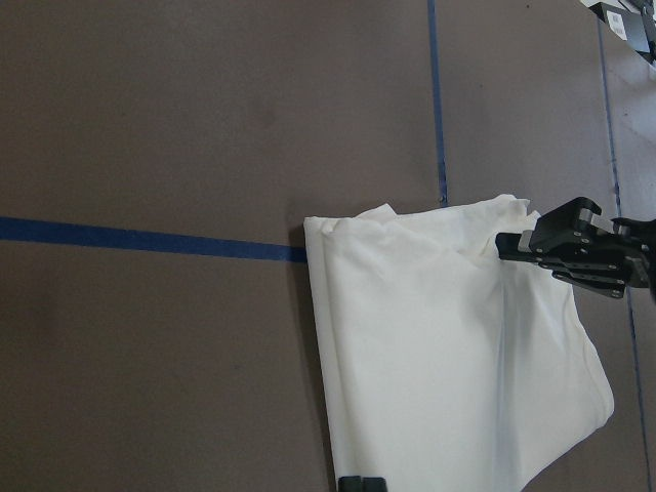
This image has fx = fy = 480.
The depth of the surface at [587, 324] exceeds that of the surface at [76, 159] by 0.325 m.
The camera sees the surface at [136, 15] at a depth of 0.262 m.
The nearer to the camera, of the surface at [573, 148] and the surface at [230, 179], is the surface at [230, 179].
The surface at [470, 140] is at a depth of 0.457 m.
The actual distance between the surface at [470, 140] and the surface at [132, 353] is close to 0.356 m.
